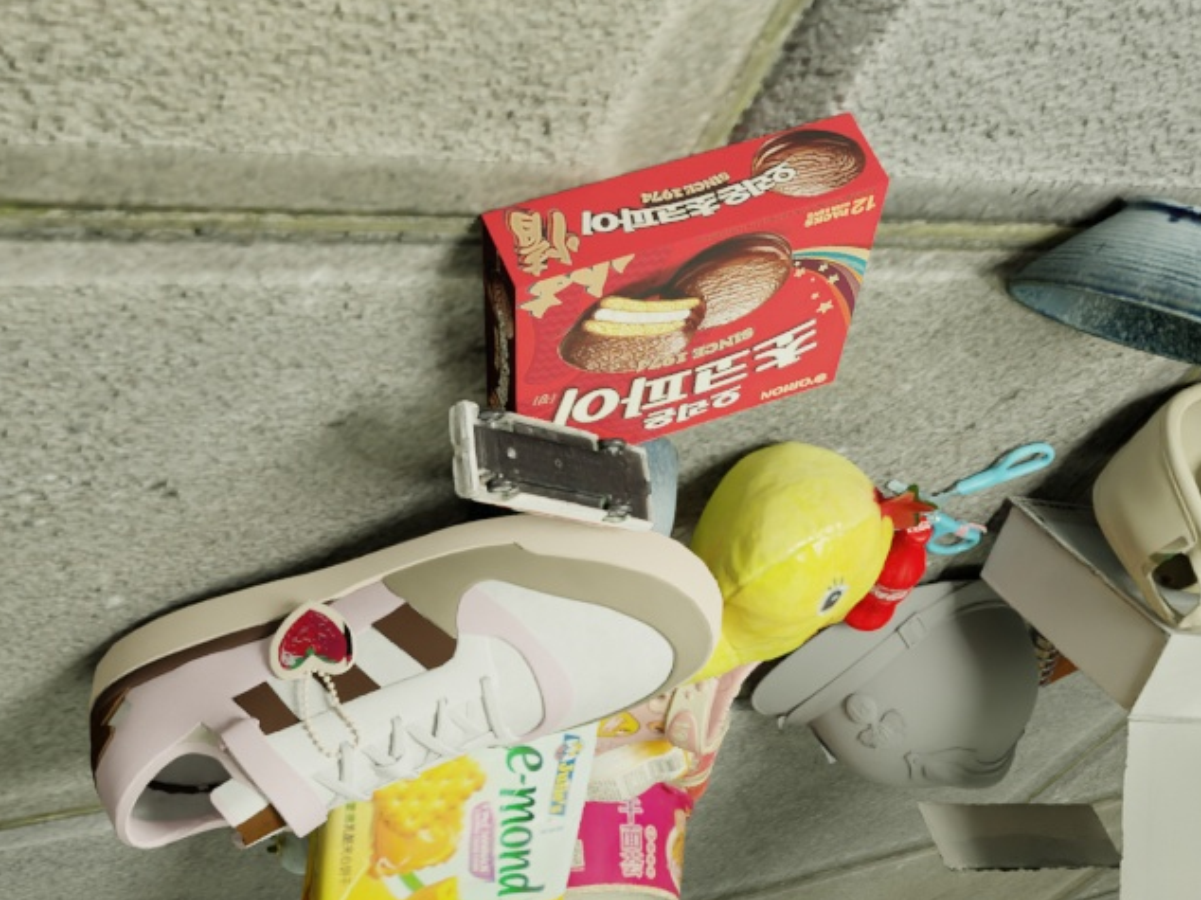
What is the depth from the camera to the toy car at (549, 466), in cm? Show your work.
Opposite edges: (451, 447), (677, 492)
Actual size parallel to the image plane: about 9.5 cm
Size in the image = sqrt((677 - 451)^2 + (492 - 447)^2) = 230 px
Focal length: about 1740 px
Depth = focal length * actual size / size in the image = 1740 * 9.5 / 230 = 71.9 cm
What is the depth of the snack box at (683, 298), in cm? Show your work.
Opposite edges: (485, 331), (880, 221)
Actual size parallel to the image plane: about 16.7 cm
Size in the image = sqrt((880 - 485)^2 + (331 - 221)^2) = 410 px
Depth = focal length * actual size / size in the image = 1740 * 16.7 / 410 = 70.9 cm
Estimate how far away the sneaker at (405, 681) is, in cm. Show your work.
Opposite edges: (94, 765), (716, 581)
Actual size parallel to the image plane: about 28.6 cm
Size in the image = sqrt((716 - 94)^2 + (765 - 581)^2) = 649 px
Depth = focal length * actual size / size in the image = 1740 * 28.6 / 649 = 76.7 cm
